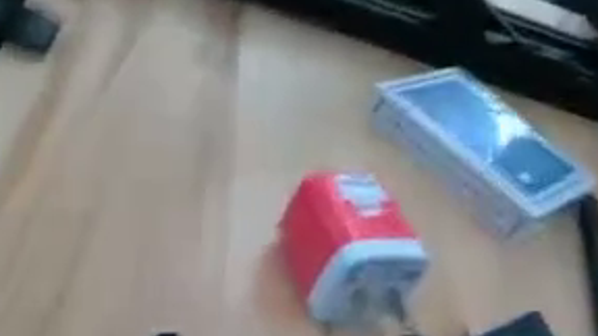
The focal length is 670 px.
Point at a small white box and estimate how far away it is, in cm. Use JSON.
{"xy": [439, 115], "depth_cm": 29.7}
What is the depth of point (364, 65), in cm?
34.5
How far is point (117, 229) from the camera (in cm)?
21.3
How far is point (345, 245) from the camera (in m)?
0.195
